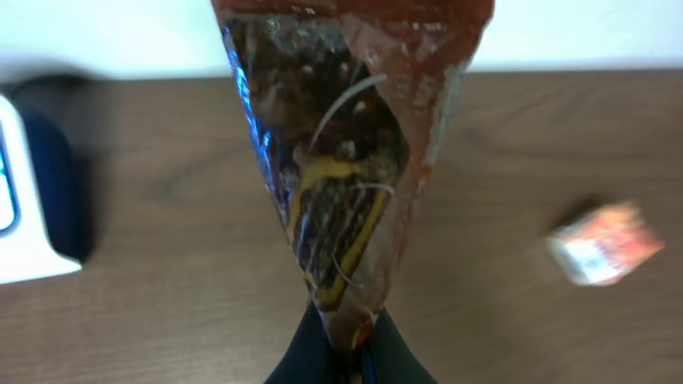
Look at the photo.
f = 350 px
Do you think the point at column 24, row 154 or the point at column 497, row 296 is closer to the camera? the point at column 24, row 154
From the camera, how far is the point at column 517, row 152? 373 millimetres
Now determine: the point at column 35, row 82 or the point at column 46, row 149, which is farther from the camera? the point at column 35, row 82
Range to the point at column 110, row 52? 263 millimetres
